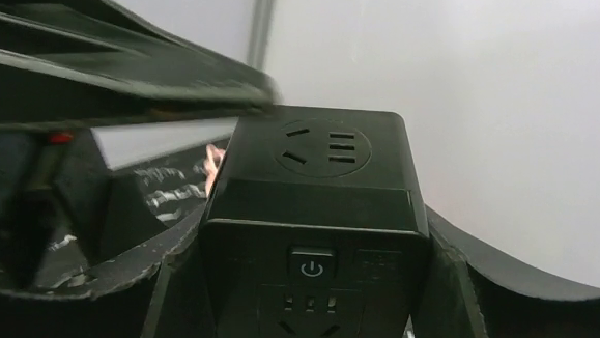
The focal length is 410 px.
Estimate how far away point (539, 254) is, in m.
0.587
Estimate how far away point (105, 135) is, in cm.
71.8
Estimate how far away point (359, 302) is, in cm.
11.1
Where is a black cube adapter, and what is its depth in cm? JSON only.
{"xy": [315, 235], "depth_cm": 9.9}
